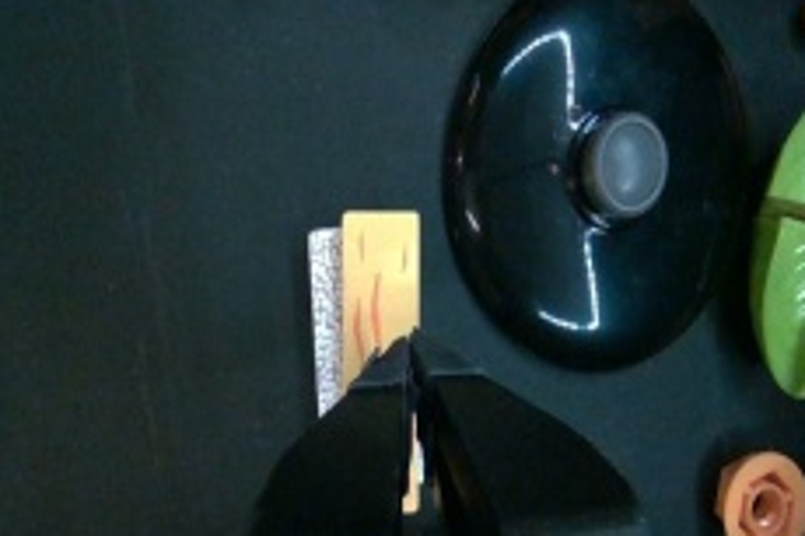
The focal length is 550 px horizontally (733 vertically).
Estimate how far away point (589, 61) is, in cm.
20.5
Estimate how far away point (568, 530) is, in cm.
7.1
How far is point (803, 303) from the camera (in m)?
0.199
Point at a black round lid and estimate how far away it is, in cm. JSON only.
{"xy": [593, 173], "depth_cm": 19.1}
